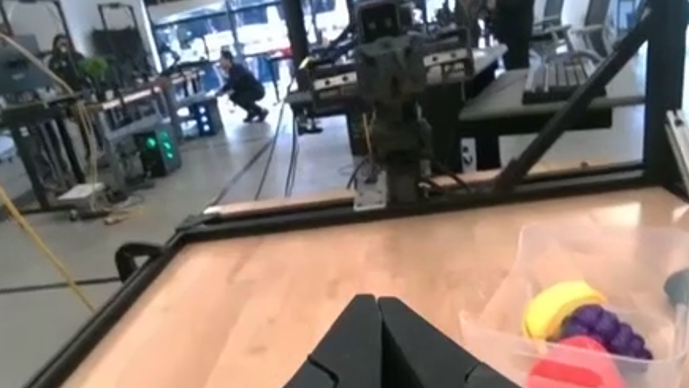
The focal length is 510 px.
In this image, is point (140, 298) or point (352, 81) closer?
point (352, 81)

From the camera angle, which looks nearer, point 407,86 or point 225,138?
point 407,86

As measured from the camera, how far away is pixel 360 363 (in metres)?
0.07

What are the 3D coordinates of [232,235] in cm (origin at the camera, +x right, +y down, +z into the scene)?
(-18.1, 6.7, 81.8)

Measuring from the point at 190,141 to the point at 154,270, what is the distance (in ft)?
17.95

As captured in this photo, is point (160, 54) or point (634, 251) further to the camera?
point (160, 54)

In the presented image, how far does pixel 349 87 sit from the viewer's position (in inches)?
23.27

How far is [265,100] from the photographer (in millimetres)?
5649

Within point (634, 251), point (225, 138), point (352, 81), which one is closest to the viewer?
point (634, 251)

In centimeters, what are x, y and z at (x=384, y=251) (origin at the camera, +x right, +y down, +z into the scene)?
(5.2, 7.7, 68.1)

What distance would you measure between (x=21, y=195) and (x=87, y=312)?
3070 millimetres

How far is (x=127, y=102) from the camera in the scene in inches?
193.95

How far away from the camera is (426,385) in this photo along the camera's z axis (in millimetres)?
68

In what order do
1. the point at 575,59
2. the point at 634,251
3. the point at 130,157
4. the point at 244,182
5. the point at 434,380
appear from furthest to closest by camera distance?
the point at 130,157, the point at 244,182, the point at 575,59, the point at 634,251, the point at 434,380

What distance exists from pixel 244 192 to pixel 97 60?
2.05m

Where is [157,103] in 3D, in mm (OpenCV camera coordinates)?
(-1937, -926, 5342)

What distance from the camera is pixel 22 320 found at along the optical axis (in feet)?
8.48

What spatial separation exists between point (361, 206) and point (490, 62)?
0.75 meters

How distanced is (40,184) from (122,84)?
1240 millimetres

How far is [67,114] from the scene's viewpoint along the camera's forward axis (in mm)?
4161

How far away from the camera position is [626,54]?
0.70 m

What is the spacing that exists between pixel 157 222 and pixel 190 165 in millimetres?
1548

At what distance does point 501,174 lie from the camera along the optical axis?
0.78 m
